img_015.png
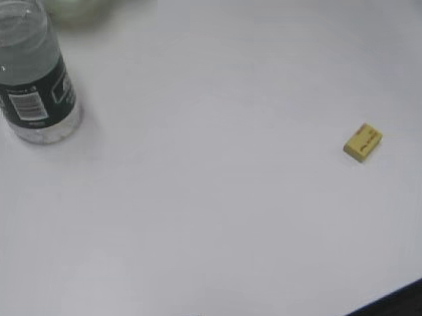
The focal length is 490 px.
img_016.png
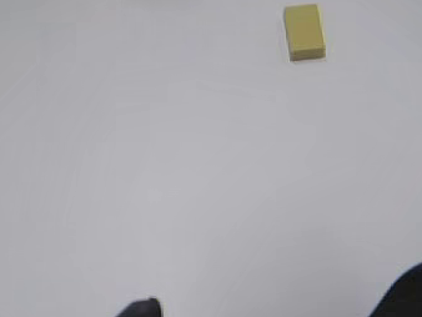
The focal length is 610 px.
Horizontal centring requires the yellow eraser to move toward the left.
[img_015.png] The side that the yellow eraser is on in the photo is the right.
